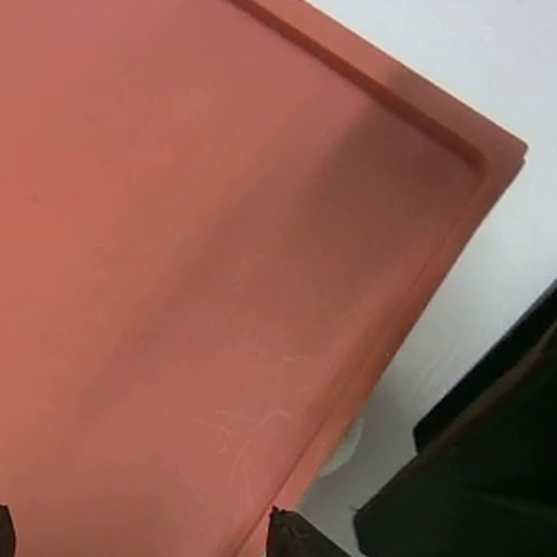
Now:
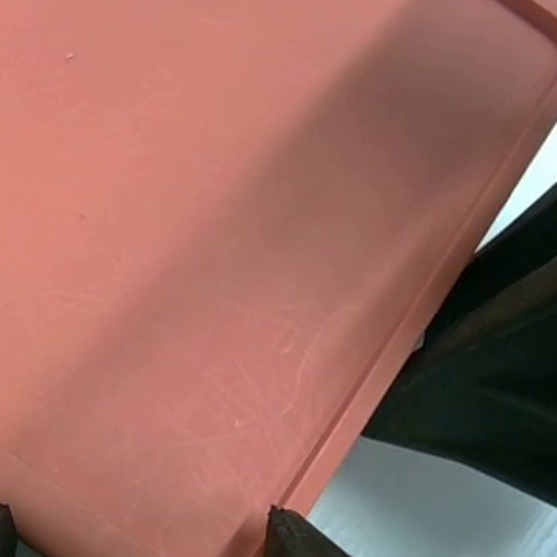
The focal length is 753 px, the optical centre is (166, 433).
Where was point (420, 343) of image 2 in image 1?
moved
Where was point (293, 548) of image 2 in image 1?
on the gripper
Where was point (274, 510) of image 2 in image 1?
on the gripper
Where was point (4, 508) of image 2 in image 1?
on the gripper
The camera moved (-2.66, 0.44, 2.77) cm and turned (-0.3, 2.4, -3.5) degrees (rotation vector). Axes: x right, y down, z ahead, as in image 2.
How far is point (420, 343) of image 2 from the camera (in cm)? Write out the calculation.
In image 1: it moved, so can't triangulate
Depth by eye ≈ 17.0 cm
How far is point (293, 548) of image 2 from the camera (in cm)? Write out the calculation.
In image 1: it moves with the camera, so can't triangulate
Depth by eye ≈ 11.8 cm
